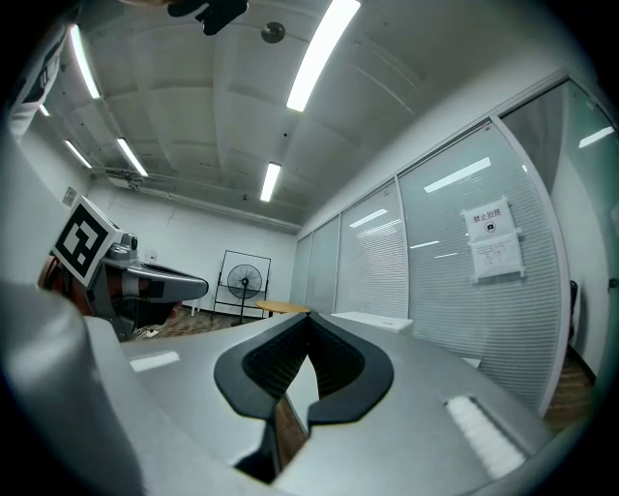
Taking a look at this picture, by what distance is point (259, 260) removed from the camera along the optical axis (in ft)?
11.812

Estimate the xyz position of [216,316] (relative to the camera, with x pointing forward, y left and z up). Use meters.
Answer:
(2.921, 2.281, -1.773)

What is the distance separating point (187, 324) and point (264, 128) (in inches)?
153.44

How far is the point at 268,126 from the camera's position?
86.62 inches

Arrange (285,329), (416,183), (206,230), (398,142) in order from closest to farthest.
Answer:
(285,329) < (416,183) < (398,142) < (206,230)

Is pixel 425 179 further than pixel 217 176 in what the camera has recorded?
No

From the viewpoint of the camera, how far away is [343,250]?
2039 mm

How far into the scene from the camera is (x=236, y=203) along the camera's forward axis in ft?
12.701

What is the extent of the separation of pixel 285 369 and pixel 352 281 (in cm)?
175.2

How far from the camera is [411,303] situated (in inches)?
38.55

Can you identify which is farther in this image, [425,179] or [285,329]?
[425,179]

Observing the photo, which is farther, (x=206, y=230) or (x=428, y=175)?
(x=206, y=230)

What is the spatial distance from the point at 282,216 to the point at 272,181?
1858mm

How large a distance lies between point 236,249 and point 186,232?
151.4cm

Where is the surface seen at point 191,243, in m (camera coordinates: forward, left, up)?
(3.193, 3.152, -0.031)

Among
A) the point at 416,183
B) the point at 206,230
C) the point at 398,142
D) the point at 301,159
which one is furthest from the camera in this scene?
the point at 206,230

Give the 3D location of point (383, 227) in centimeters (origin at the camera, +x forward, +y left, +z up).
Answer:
(145.4, -77.0, 16.3)

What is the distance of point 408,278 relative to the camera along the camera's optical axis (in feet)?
3.469

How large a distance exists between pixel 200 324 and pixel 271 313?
4.902 feet

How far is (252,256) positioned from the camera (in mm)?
3556

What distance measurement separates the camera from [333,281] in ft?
6.819

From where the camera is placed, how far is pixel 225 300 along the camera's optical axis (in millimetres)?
3062

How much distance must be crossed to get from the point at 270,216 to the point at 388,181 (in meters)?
3.383
